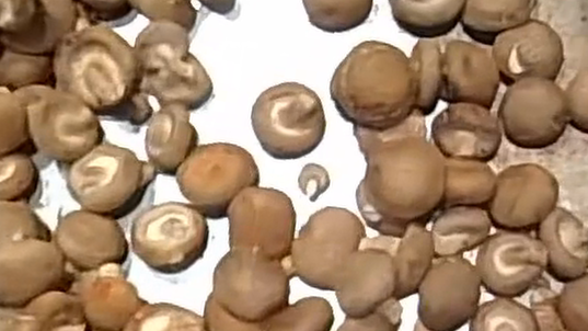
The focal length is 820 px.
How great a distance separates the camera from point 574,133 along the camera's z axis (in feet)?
1.845

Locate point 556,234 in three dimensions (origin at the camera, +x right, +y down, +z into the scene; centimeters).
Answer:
(17.0, 4.4, 52.1)

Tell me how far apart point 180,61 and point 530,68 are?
0.792 feet

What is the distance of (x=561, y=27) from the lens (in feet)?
1.899

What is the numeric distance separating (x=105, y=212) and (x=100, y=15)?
14.3 cm

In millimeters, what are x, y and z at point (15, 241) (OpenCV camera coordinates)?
(-170, 45, 531)

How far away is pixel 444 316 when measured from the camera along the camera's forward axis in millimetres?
520

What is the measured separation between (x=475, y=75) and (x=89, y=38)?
0.263 meters

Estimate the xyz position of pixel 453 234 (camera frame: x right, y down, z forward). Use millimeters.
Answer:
(104, 44, 527)

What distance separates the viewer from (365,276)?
49.7 centimetres

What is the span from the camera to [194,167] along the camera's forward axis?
555 millimetres

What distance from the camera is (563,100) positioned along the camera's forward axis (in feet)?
1.768

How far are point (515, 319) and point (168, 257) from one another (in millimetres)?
224

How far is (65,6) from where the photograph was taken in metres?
0.570

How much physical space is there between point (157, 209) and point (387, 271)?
16.5cm

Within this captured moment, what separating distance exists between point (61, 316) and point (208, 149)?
136 millimetres

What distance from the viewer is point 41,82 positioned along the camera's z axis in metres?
0.584

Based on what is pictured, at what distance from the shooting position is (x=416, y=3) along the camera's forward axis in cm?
56.1
